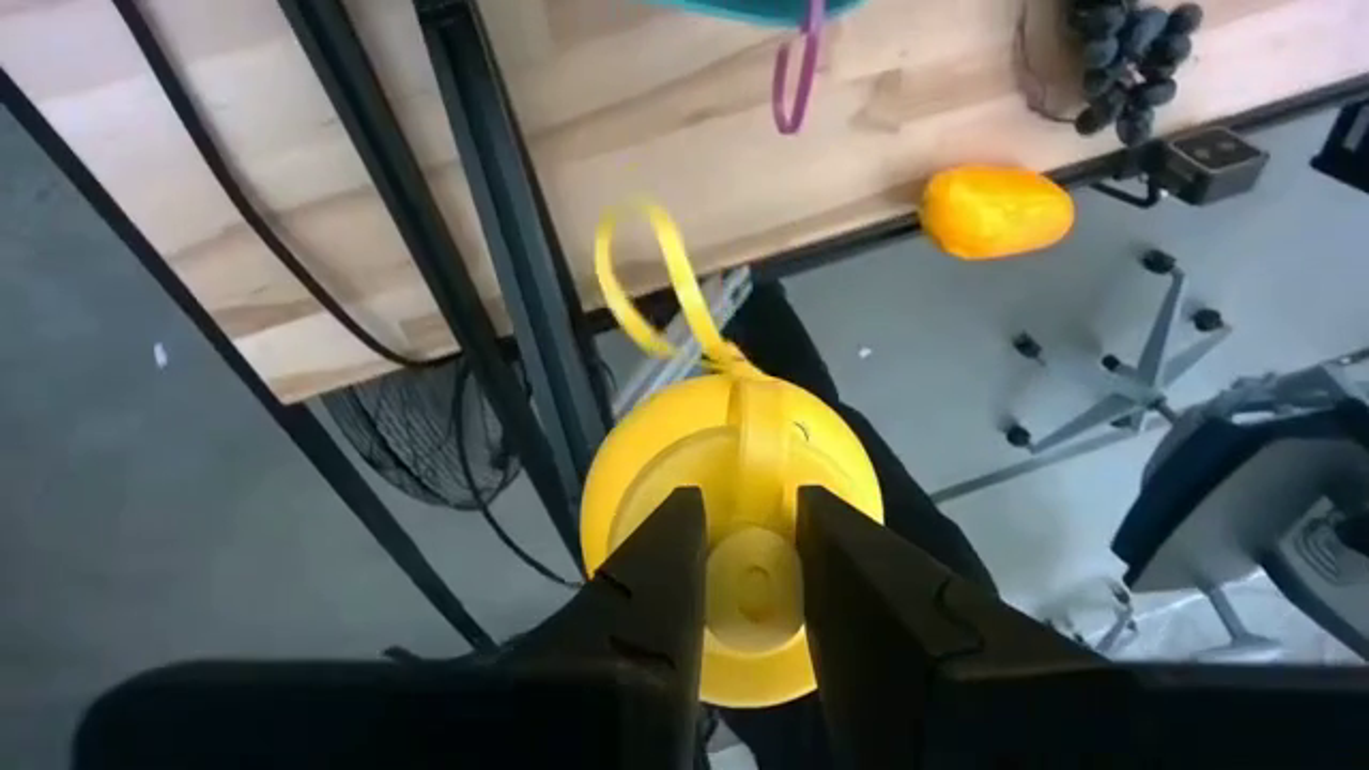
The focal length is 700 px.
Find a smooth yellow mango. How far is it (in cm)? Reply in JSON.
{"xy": [995, 210], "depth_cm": 41.6}
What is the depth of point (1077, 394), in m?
2.098
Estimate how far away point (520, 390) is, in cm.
42.3
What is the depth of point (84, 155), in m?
0.311
